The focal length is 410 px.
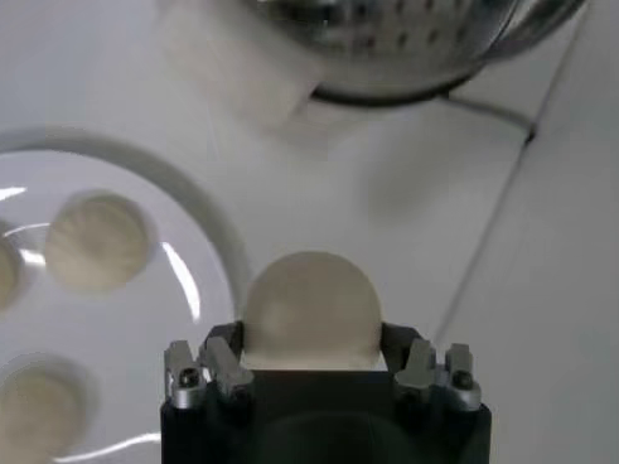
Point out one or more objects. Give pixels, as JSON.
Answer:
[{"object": "single cream-white baozi", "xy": [310, 312]}]

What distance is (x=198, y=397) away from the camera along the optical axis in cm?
14.1

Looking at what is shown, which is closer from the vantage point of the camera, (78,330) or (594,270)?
(78,330)

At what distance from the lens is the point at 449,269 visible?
1.674 feet

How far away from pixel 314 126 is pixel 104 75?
0.709ft

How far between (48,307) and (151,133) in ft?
0.637

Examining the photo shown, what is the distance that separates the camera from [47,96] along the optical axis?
1.222 ft

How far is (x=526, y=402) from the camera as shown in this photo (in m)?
0.572

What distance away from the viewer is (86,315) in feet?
1.282

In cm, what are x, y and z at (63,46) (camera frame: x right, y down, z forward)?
(-23.0, -17.4, 37.5)

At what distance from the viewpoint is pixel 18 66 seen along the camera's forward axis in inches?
14.34

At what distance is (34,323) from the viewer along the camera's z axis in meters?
0.377

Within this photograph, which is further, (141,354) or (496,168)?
(496,168)

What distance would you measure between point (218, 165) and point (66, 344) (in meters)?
0.230

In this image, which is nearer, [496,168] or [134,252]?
[134,252]

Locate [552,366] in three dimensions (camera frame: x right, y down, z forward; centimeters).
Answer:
(33.7, 18.6, 58.3)

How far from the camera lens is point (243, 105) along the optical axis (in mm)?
427

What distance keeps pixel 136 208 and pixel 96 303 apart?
101 mm
